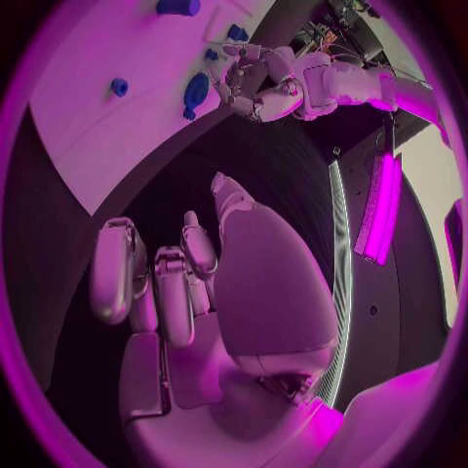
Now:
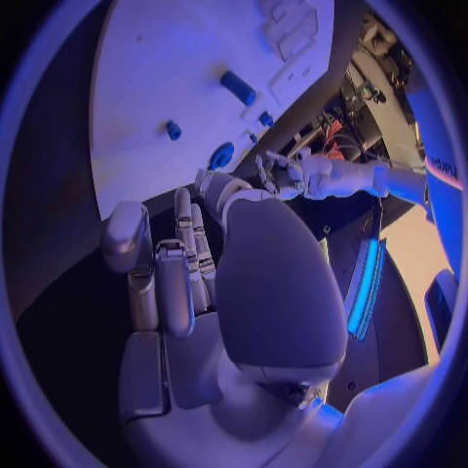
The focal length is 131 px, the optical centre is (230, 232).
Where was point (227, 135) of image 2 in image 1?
[192, 64]
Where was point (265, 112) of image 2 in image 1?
[233, 25]
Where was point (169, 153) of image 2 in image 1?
[129, 112]
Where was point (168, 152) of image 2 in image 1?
[127, 112]
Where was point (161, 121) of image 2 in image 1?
[106, 86]
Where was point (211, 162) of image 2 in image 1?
[184, 102]
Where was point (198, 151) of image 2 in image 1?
[164, 96]
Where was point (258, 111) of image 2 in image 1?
[224, 26]
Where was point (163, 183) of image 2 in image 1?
[138, 146]
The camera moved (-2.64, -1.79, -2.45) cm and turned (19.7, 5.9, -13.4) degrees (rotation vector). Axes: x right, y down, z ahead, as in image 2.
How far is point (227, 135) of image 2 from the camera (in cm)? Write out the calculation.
Same point in image 1: (192, 64)
Lens distortion: too large to triangulate
Depth by eye ≈ 22.5 cm
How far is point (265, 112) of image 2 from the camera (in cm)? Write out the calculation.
Same point in image 1: (233, 25)
Lens distortion: too large to triangulate
Depth by eye ≈ 22.2 cm
